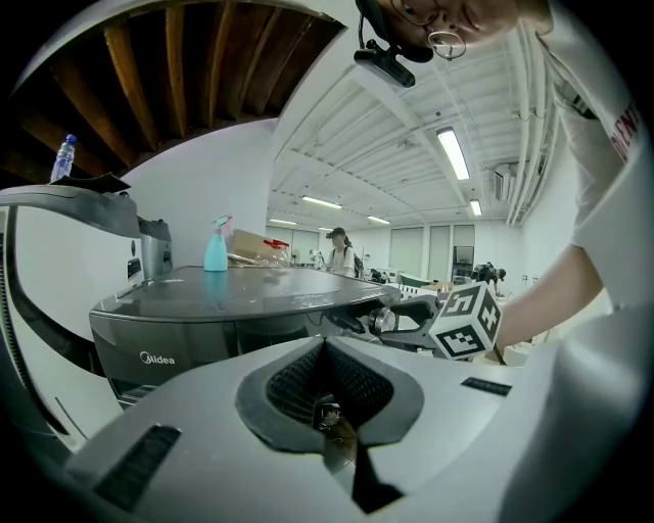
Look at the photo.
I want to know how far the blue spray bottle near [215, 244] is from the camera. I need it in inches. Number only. 18.3
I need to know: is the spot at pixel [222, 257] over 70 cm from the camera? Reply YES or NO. NO
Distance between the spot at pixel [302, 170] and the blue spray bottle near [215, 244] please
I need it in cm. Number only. 305.1
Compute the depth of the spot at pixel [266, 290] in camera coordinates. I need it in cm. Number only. 29.2
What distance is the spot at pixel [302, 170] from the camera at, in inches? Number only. 114.2
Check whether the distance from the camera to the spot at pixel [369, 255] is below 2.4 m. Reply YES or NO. NO
